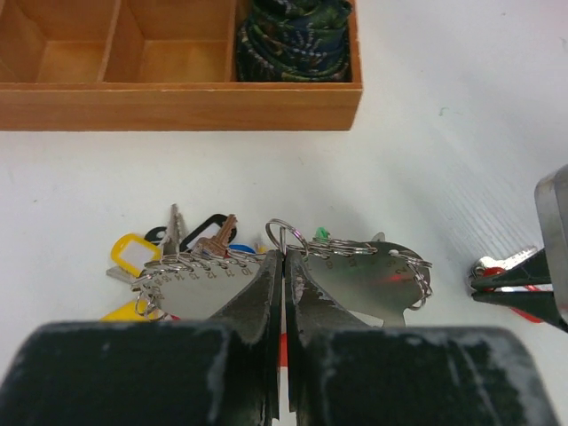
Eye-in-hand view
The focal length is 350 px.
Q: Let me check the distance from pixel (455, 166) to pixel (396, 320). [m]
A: 0.158 m.
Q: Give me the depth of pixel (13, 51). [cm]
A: 25.4 cm.
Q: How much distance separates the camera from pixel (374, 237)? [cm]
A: 23.7 cm.
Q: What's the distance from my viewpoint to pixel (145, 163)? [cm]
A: 25.7 cm.
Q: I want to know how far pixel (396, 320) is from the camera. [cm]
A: 15.0 cm.
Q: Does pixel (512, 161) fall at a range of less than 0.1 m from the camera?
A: No.
